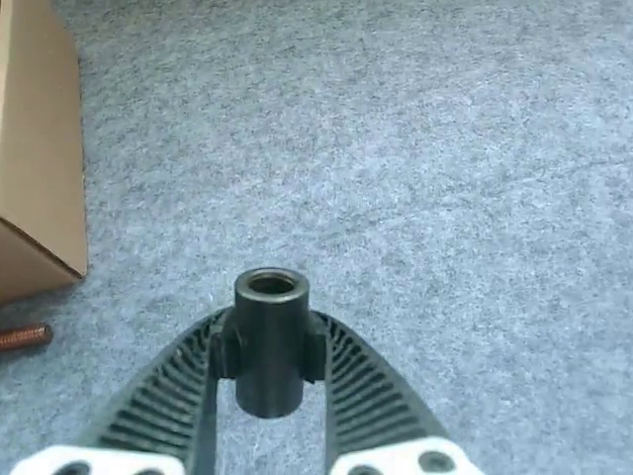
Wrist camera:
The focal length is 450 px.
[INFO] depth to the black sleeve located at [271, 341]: 0.109 m
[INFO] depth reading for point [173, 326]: 0.200 m
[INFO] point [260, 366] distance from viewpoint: 0.111 m
